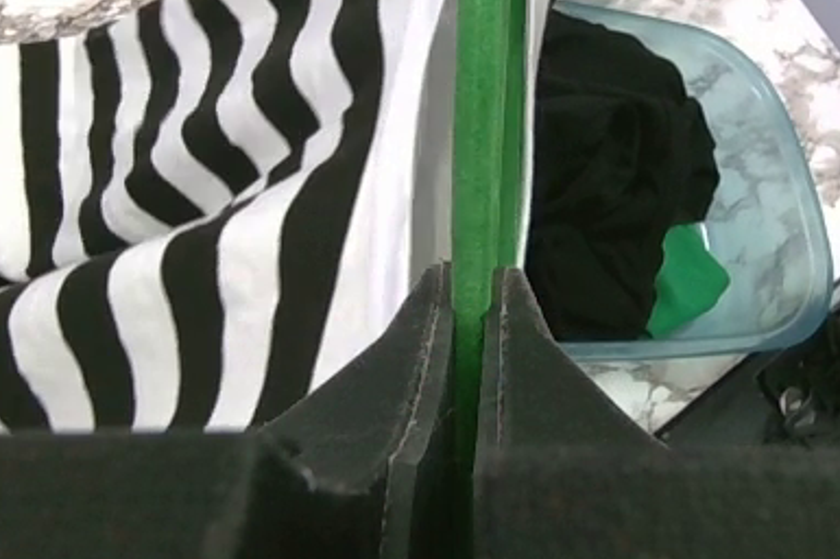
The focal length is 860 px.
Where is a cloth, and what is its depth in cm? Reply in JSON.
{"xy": [622, 151], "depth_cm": 50.6}
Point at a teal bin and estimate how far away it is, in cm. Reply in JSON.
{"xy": [762, 228], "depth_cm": 64.1}
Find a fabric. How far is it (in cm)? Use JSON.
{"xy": [690, 284], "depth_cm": 58.2}
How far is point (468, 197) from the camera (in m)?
0.12
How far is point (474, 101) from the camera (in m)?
0.12
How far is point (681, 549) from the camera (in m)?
0.03
